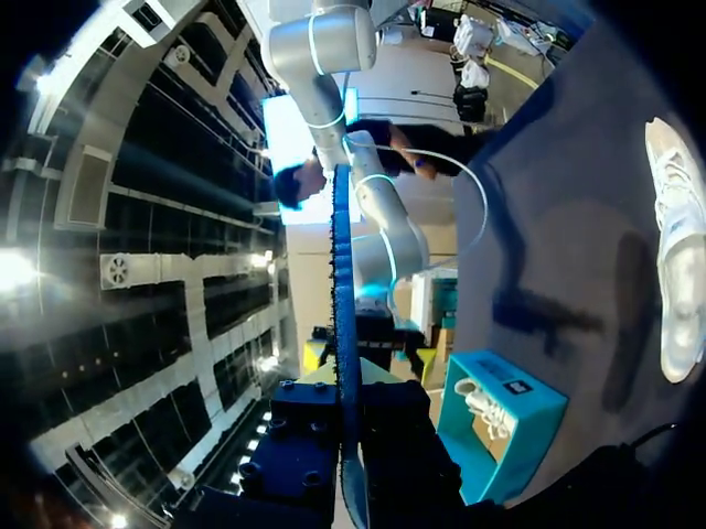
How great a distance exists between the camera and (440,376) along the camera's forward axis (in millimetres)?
2427

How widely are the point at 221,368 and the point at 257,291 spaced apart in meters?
2.302

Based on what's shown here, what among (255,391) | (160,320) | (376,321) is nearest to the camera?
(376,321)

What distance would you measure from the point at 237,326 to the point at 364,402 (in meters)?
5.815

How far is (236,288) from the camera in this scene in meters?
5.118

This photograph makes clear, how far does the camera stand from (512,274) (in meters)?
0.508

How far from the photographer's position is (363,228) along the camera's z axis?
6.848 ft

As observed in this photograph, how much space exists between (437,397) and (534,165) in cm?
216.0

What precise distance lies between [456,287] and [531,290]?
55.10 inches

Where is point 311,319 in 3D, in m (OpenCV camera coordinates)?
(-0.416, 0.526, 2.450)

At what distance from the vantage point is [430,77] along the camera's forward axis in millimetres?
1784

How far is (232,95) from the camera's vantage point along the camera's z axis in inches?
154.16

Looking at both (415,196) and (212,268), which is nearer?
(415,196)

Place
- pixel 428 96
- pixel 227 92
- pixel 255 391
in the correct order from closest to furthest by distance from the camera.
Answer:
pixel 428 96 → pixel 227 92 → pixel 255 391

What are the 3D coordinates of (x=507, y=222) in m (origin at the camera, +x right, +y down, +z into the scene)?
(0.429, -0.131, 0.521)

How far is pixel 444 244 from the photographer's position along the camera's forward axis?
2.129 metres

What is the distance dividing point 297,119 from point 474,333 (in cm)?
159.1

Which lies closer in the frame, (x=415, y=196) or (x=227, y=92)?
(x=415, y=196)

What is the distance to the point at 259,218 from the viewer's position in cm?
584.6

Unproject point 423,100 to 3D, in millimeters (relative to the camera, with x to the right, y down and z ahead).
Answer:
(756, -1763, 1870)

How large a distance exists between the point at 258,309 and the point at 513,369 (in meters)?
6.207

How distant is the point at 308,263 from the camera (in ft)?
7.526
